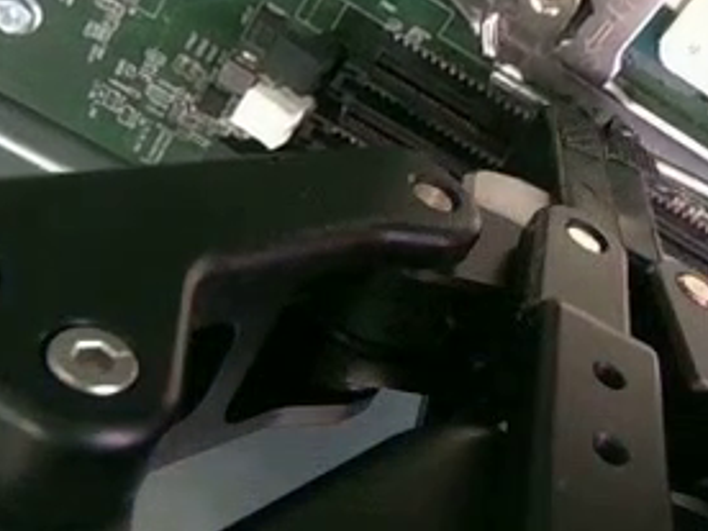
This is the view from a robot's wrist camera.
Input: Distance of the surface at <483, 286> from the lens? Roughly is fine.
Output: 0.11 meters
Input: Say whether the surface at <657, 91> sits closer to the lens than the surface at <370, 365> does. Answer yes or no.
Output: no
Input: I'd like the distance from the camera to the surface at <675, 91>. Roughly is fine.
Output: 0.14 meters
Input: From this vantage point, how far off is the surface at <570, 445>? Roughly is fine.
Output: 0.08 meters
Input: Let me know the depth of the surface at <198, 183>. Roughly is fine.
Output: 0.10 meters
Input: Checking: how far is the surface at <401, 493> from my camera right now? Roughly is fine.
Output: 0.08 meters
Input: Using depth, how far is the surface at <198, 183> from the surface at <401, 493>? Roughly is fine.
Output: 0.04 meters
